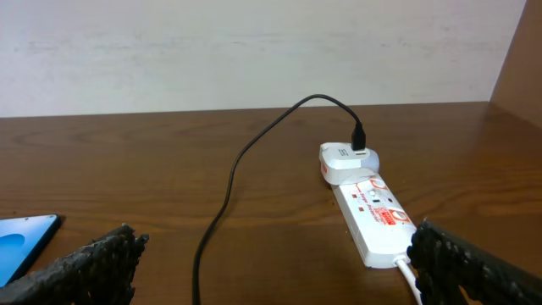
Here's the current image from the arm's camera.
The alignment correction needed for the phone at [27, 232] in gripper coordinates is 27.6 centimeters left and 14.2 centimeters down.
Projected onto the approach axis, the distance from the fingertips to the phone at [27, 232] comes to 17.0 centimeters.
